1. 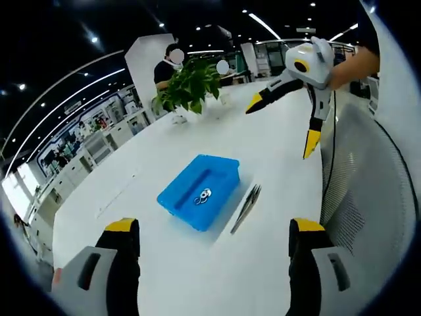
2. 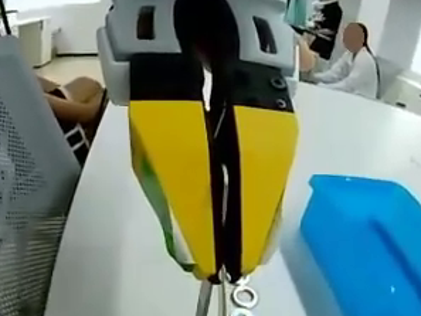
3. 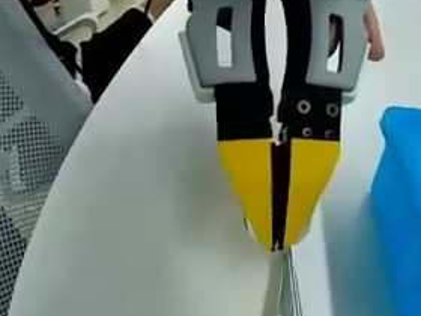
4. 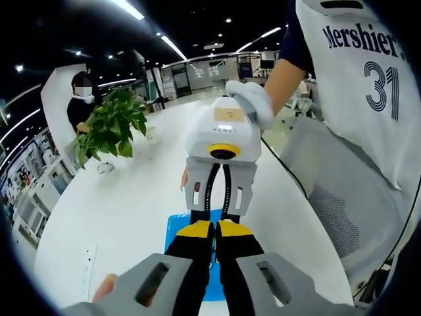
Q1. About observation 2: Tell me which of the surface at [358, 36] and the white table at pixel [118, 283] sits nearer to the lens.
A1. the white table at pixel [118, 283]

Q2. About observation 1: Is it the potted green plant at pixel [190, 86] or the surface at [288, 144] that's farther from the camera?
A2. the potted green plant at pixel [190, 86]

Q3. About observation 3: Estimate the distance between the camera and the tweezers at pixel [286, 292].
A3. 12.9 cm

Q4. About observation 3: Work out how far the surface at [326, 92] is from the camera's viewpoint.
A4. 12.0 cm

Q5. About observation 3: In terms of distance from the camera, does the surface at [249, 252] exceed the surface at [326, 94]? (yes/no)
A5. yes

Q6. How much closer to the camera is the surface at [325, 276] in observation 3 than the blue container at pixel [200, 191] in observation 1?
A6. 19.9 cm

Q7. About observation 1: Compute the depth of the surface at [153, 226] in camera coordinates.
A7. 27.8 cm

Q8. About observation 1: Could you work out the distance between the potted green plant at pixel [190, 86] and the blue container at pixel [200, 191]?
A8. 45.2 cm

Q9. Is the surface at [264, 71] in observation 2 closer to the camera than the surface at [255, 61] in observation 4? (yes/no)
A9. yes

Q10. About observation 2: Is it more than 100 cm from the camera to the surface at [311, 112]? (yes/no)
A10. no

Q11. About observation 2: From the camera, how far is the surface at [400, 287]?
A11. 20.7 cm

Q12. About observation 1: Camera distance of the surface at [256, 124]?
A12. 53.8 cm

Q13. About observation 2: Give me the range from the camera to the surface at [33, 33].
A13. 338.1 cm

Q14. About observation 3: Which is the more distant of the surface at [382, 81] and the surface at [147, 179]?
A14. the surface at [382, 81]

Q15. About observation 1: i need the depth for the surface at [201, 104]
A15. 65.4 cm

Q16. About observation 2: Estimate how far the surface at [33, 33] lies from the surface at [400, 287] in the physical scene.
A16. 452.1 cm

